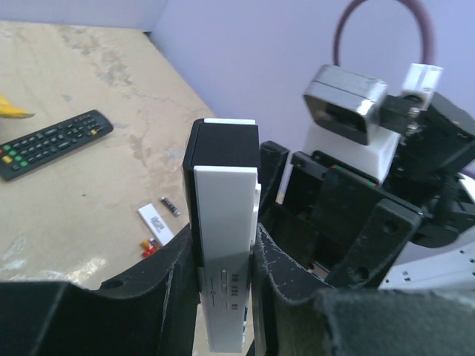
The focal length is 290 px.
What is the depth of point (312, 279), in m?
0.08
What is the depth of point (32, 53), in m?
0.51
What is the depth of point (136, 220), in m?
0.46
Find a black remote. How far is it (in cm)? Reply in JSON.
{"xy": [25, 153], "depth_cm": 38.6}
